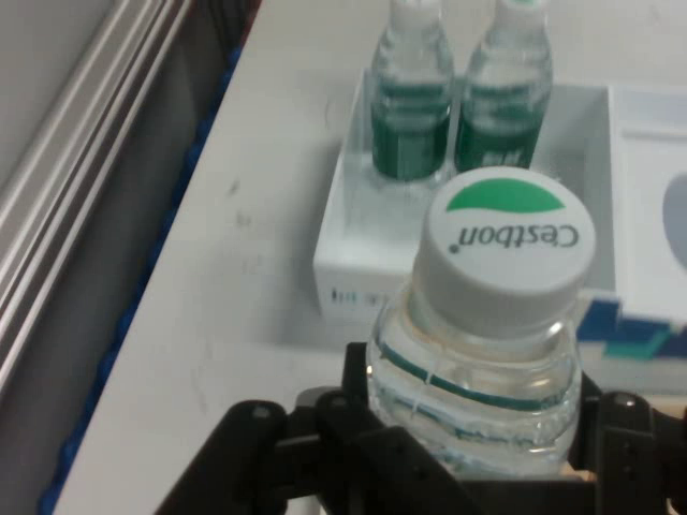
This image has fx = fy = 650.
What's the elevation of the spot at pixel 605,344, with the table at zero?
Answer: approx. 1.8 cm
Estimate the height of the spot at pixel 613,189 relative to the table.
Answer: approx. 7.5 cm
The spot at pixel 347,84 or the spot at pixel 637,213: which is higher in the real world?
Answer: the spot at pixel 637,213
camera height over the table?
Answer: approx. 43.6 cm
